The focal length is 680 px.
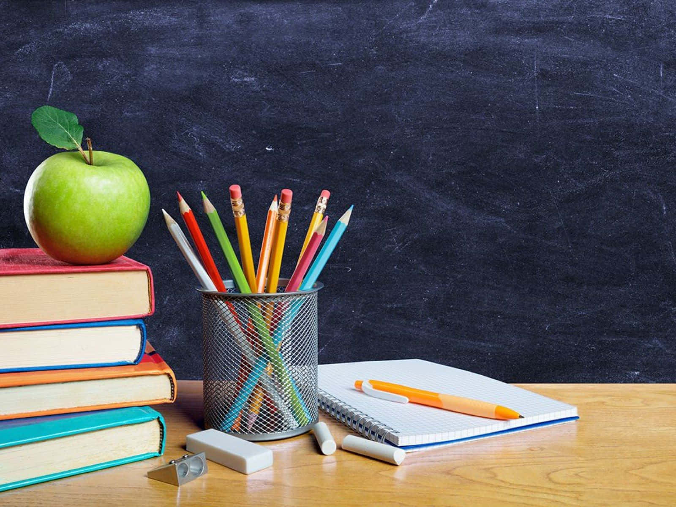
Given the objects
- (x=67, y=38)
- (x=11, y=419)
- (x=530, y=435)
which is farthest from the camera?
(x=67, y=38)

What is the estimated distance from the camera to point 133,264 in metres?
0.66

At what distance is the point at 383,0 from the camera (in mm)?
1496

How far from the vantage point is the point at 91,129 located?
1494mm

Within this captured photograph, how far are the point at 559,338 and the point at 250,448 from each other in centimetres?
112

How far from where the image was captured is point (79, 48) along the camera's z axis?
149cm

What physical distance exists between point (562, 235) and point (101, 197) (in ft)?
3.77

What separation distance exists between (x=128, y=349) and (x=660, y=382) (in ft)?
4.43

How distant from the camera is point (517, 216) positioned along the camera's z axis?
1526 mm

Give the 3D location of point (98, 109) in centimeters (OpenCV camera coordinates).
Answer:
(-53, -32, 150)

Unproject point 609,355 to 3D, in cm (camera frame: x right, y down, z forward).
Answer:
(62, 23, 156)

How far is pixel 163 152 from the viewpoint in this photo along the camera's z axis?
1506 millimetres

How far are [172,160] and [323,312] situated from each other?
475 millimetres

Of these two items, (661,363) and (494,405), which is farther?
(661,363)

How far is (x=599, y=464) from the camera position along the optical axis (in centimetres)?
60

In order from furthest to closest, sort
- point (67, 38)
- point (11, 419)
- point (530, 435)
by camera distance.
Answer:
point (67, 38)
point (530, 435)
point (11, 419)

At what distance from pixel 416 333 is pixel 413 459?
94cm

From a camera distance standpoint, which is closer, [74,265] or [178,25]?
[74,265]

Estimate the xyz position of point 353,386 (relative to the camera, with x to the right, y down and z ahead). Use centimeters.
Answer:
(2, 15, 78)

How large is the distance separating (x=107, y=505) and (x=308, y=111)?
44.0 inches

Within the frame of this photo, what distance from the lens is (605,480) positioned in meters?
0.56

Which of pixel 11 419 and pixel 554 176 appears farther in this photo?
pixel 554 176

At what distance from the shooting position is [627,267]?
60.9 inches
